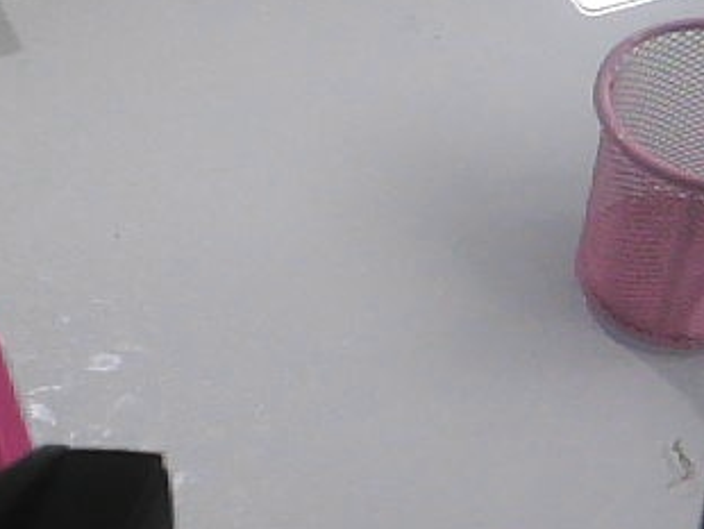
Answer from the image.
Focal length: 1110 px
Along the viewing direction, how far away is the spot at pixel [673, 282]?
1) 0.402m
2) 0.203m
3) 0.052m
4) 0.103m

1

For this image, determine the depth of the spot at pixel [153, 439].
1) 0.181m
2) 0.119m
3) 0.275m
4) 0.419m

4

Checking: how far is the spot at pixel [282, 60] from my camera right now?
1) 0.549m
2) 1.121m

1

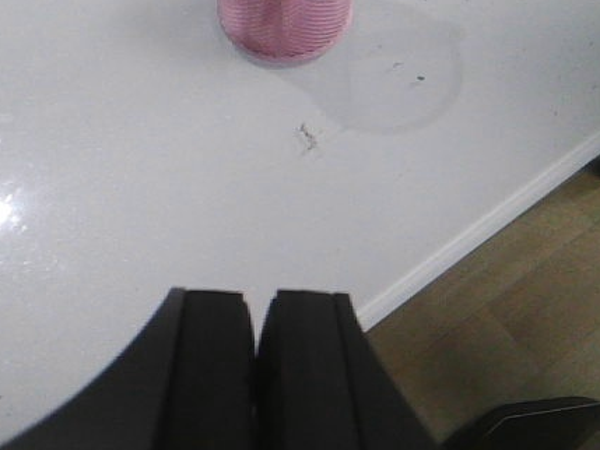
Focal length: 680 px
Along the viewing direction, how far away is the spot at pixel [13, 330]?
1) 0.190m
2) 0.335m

2

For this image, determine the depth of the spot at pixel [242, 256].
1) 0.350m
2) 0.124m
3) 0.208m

1

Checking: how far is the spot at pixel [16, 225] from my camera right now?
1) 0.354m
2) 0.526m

1

